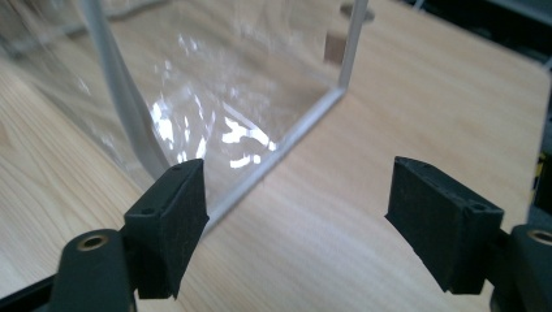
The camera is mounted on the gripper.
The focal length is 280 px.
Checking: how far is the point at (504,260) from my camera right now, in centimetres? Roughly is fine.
about 6 centimetres

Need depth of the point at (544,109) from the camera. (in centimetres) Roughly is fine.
about 32 centimetres

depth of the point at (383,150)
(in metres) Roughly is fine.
about 0.25 metres

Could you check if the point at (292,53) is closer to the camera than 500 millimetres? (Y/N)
Y

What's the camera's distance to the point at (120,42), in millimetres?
about 285 millimetres

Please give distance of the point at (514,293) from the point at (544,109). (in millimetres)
about 373 millimetres

